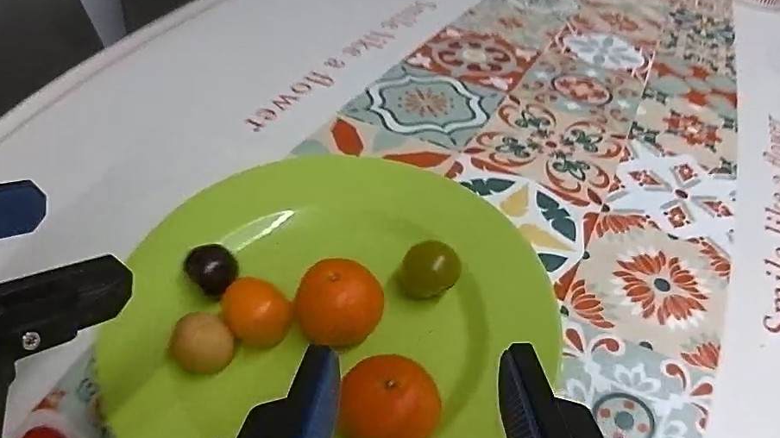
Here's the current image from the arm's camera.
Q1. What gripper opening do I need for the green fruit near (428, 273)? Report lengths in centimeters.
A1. 3.0 cm

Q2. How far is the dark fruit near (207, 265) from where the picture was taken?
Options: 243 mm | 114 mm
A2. 243 mm

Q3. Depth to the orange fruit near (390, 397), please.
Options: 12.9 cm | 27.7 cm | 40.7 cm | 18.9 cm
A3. 18.9 cm

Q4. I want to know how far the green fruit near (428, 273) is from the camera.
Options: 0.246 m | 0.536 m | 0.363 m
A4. 0.246 m

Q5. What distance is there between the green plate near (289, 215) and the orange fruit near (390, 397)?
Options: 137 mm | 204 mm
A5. 137 mm

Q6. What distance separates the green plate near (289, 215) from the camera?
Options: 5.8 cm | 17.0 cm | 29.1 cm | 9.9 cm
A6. 29.1 cm

